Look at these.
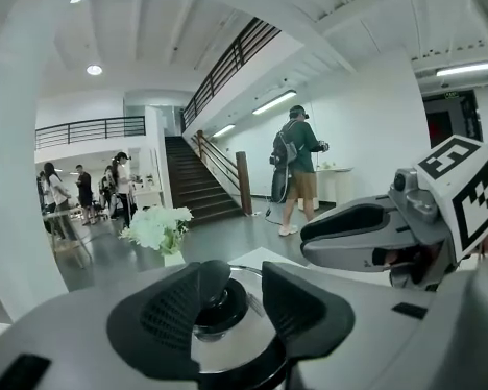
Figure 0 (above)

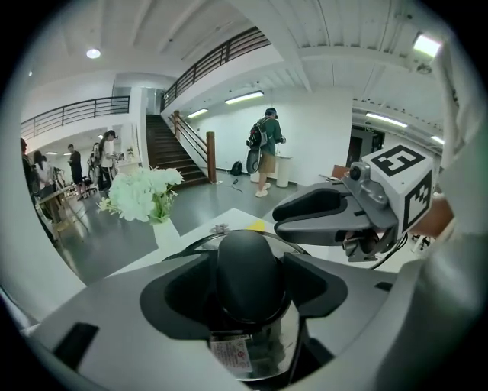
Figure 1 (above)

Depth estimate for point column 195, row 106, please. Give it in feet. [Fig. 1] Roughly 11.0 ft from the viewpoint.
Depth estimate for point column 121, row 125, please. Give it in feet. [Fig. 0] 15.7 ft from the camera.
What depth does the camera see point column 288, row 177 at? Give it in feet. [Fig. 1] It's about 8.9 ft away.
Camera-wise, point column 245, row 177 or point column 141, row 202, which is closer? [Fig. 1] Point column 141, row 202 is closest.
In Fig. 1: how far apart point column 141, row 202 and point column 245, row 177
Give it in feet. About 11.2 ft, straight-line.
